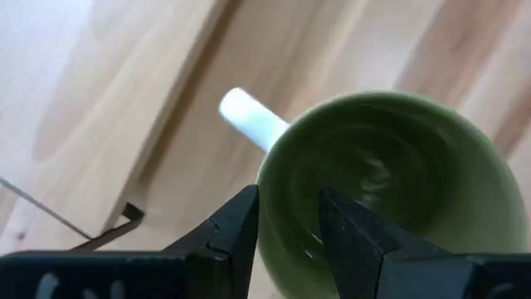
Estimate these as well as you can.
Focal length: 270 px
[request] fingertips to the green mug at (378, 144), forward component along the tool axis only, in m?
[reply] 0.03 m
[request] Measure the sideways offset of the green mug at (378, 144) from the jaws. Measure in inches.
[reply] Right by 2 in
